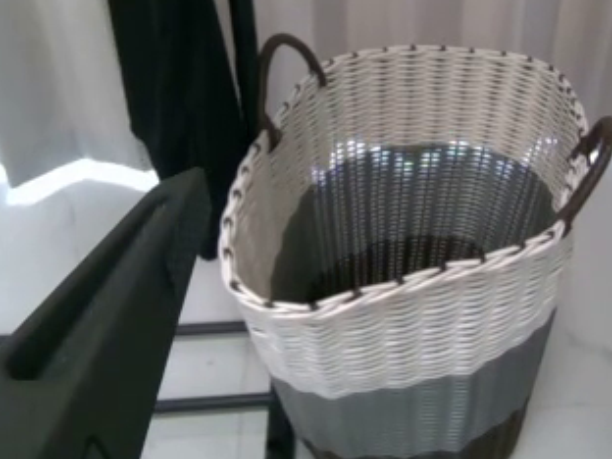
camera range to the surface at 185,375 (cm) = 96.0
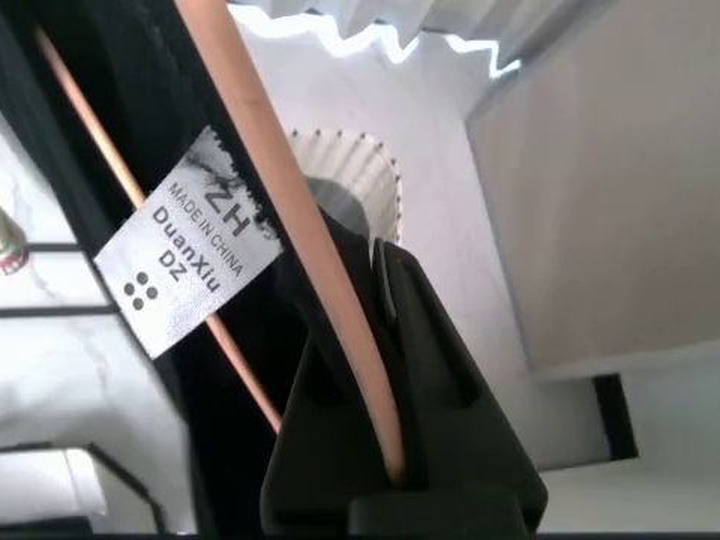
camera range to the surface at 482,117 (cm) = 146.6
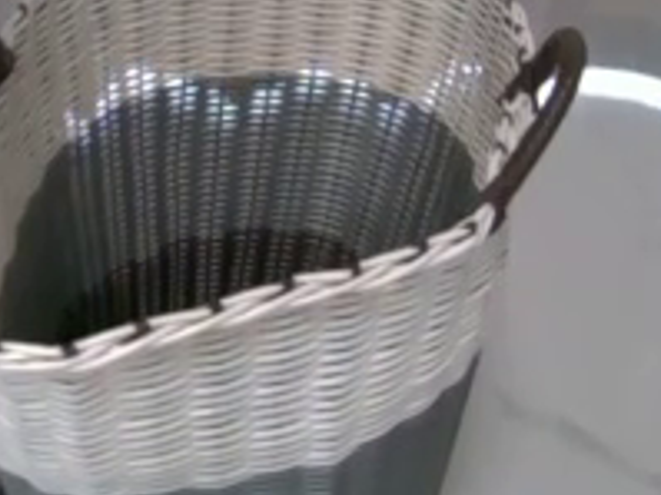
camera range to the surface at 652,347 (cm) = 112.0
